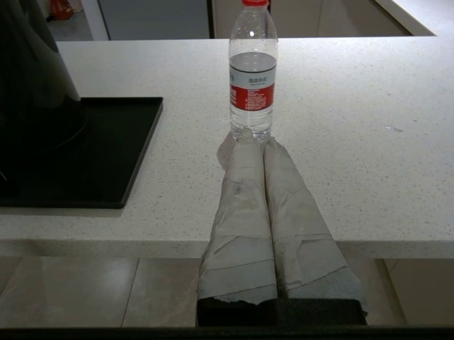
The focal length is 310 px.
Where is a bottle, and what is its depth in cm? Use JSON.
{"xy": [254, 40], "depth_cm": 36.9}
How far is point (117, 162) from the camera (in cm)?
43.6
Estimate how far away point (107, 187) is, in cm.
40.2
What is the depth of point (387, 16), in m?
1.08
